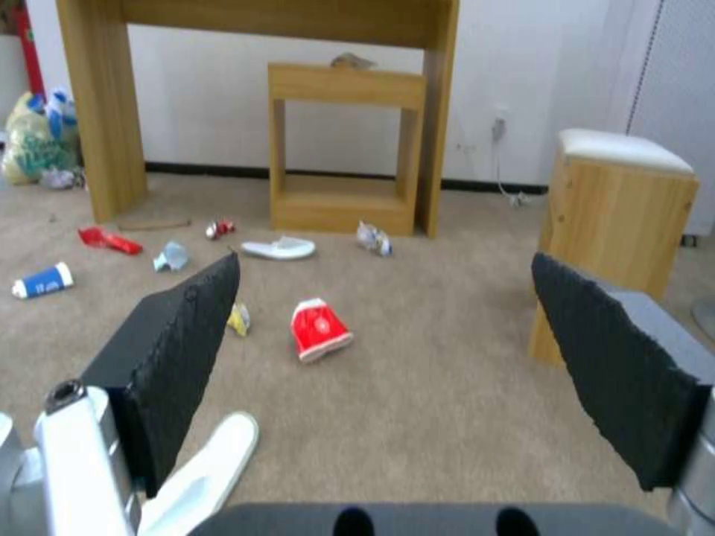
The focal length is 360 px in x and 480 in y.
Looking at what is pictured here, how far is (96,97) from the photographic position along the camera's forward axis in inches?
52.75

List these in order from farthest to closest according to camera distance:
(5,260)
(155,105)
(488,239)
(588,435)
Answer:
(155,105)
(488,239)
(5,260)
(588,435)

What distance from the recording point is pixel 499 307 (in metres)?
1.118

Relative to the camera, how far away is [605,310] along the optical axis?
0.091 metres

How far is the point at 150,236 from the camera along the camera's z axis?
4.381ft

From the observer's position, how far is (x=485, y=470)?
669mm

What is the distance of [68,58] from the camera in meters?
1.210

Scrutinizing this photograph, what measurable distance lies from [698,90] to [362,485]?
170.9 centimetres

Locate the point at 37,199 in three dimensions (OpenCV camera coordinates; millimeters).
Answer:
(-1395, -217, 1542)

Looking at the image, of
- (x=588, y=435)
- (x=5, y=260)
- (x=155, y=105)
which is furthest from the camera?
(x=155, y=105)

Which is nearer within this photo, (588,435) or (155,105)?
(588,435)

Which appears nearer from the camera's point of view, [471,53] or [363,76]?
[363,76]

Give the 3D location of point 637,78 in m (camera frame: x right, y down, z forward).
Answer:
(1.080, -0.545, 1.369)

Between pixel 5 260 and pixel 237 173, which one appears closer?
pixel 5 260

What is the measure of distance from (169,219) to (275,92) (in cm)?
60.1

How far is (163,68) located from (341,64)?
1.060 m

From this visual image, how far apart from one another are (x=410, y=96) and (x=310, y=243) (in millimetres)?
555

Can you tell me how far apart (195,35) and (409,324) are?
1.604 m

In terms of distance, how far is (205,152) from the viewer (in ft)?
6.460

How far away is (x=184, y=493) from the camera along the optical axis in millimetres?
557

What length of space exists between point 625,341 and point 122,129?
1.844 metres

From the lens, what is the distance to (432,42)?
1.476 metres

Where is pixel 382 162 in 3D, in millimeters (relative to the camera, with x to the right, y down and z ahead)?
(136, -443, 2036)
